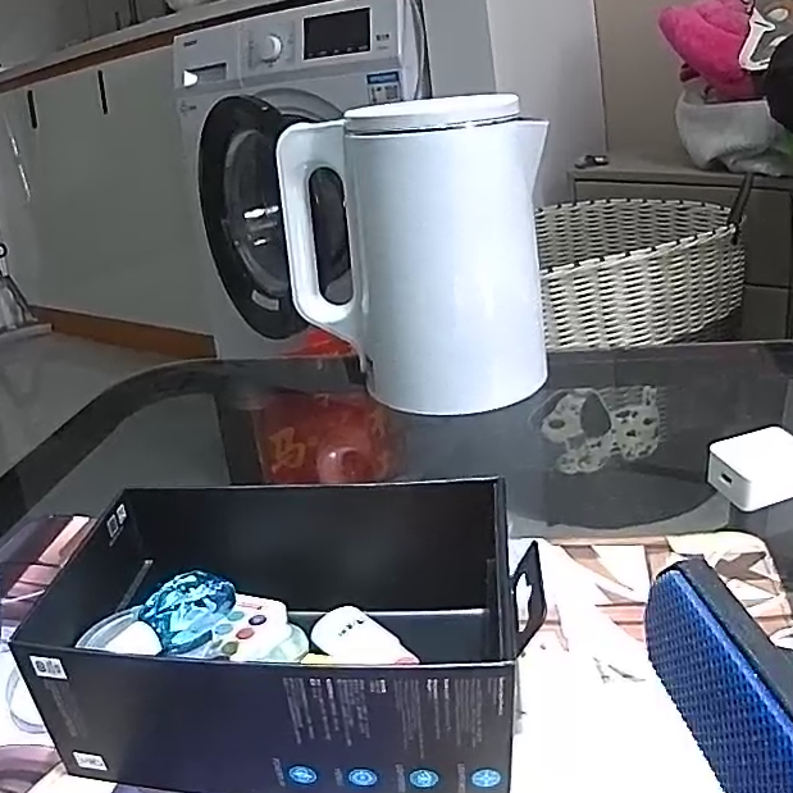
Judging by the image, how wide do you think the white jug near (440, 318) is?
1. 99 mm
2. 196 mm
2. 196 mm
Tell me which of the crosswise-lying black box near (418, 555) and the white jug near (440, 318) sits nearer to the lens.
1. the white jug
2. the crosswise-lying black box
2. the crosswise-lying black box
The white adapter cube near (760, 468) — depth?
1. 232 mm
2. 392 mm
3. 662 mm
2. 392 mm
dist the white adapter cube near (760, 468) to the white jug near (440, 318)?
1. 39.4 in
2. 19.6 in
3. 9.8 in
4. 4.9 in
3. 9.8 in
